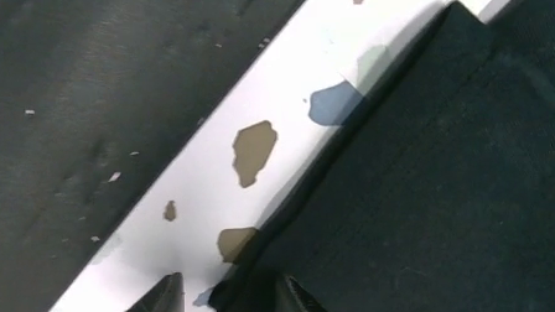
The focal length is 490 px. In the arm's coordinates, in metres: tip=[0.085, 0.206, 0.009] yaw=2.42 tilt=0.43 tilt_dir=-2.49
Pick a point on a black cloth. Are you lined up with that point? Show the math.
Black cloth: at (451, 225)
Spot straight below the gripper: (226, 279)
Error right in the picture ≈ 0.070 m
Error up in the picture ≈ 0.016 m
Picture right, in the arm's axes = (cos(yaw), sin(yaw)) = (cos(2.42), sin(2.42)) = (-0.751, 0.661)
Picture up, in the arm's axes = (-sin(yaw), cos(yaw)) = (-0.661, -0.751)
Move = error right · picture right + error up · picture up = 0.070 · (-0.751, 0.661) + 0.016 · (-0.661, -0.751) = (-0.063, 0.034) m
New position = tip + move = (0.085, 0.206) + (-0.063, 0.034) = (0.022, 0.240) m
Length of the move = √((-0.063)² + 0.034²) = 0.072 m
Lined up (within 0.02 m)? 0.072 ≥ 0.02, so no
